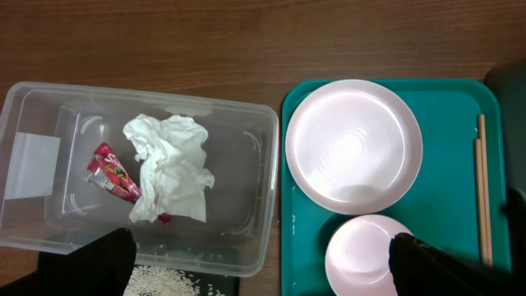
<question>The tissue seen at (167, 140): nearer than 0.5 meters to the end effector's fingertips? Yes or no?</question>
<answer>yes</answer>
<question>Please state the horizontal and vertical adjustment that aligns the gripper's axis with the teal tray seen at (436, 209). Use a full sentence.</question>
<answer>The gripper should go 0.242 meters to the right and 0.168 meters down.</answer>
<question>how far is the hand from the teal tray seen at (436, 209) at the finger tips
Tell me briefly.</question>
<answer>I'd put it at 0.372 meters.</answer>
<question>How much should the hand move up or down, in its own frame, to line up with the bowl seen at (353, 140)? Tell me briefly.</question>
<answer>Move 0.086 meters down.</answer>
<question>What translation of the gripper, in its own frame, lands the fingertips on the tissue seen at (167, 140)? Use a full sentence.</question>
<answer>Move 0.126 meters to the left, 0.071 meters down and 0.246 meters forward.</answer>
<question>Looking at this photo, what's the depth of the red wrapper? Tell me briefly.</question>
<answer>Somewhere near 0.352 meters.</answer>
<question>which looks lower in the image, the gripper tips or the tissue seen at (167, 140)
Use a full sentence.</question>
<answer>In the image, the gripper tips appear lower than the tissue seen at (167, 140).</answer>
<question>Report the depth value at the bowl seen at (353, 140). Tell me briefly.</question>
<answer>Depth: 0.385 meters.</answer>
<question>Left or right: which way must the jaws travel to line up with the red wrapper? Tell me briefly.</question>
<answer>Left, no doubt.</answer>
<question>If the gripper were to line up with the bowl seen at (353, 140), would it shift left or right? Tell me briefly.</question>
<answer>Easy: right.</answer>
